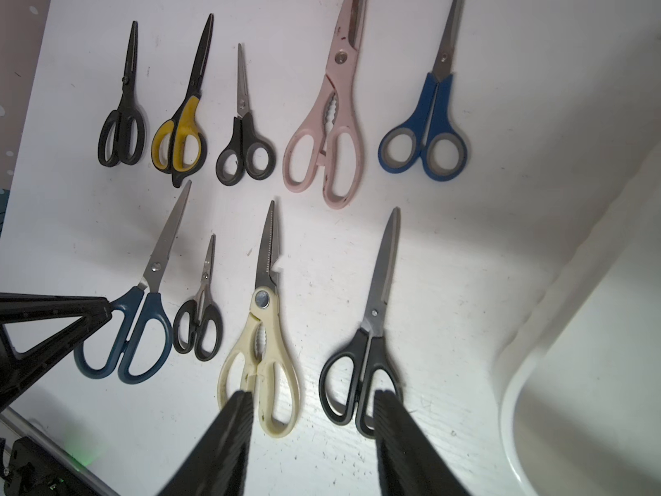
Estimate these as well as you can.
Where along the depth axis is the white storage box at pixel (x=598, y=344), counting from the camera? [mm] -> 195 millimeters.
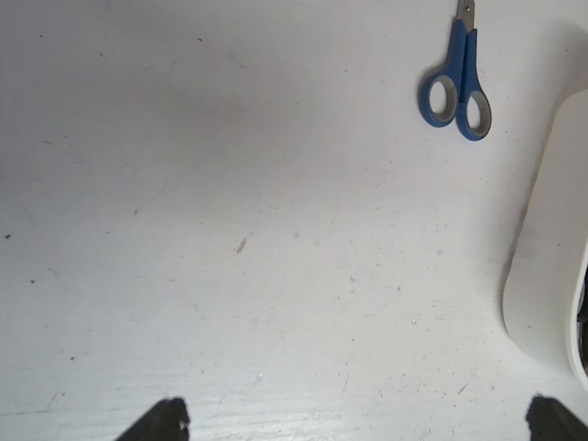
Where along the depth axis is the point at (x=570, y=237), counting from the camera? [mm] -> 223 millimeters.
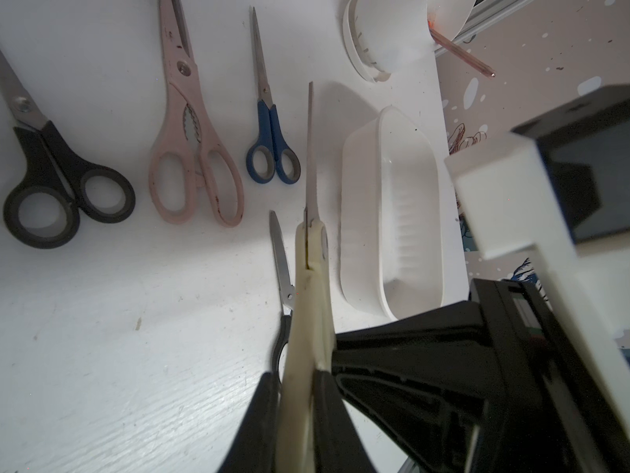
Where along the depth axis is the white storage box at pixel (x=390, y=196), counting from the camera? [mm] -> 423 millimeters.
